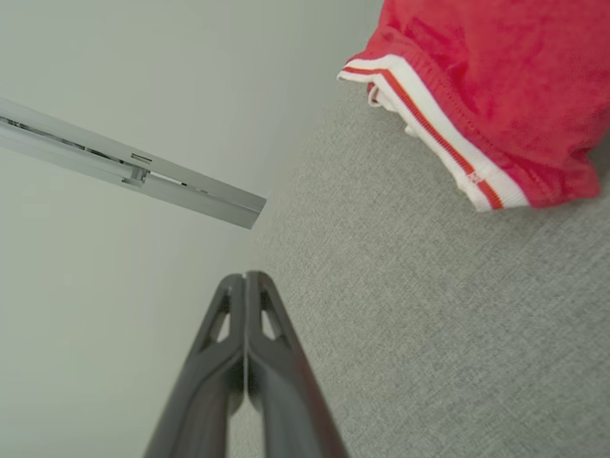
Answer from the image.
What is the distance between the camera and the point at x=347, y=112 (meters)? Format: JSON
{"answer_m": 0.351}
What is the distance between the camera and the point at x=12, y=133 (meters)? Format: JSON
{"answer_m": 0.655}
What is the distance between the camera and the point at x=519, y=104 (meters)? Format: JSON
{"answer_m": 0.163}
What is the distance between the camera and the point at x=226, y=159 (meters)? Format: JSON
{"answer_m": 0.774}
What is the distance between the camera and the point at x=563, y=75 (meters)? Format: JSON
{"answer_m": 0.154}
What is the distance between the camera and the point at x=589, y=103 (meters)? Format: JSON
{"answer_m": 0.150}
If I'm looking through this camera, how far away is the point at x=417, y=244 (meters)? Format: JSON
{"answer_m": 0.229}
